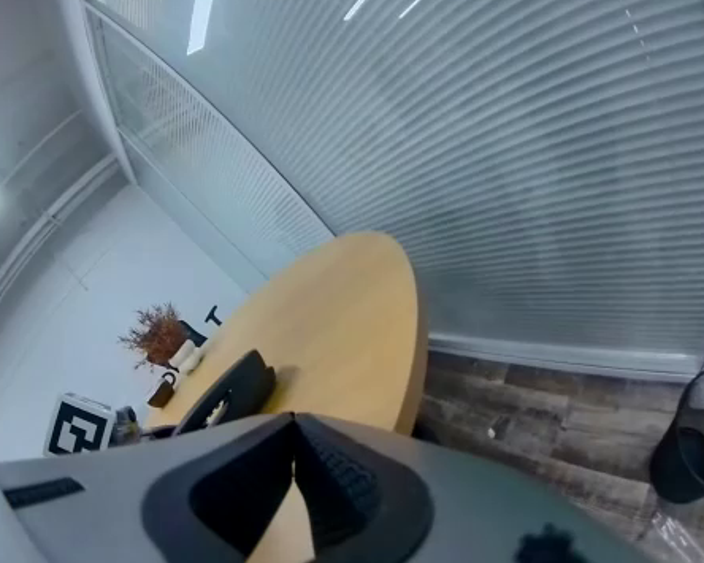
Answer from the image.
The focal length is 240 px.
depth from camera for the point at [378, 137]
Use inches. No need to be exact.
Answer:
21 inches
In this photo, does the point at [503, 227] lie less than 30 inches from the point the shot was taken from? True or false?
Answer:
true
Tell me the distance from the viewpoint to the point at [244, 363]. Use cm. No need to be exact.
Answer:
25 centimetres
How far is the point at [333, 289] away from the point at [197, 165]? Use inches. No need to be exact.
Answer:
45 inches
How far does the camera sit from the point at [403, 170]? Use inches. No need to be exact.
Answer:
22 inches
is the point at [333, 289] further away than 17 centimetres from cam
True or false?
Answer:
true
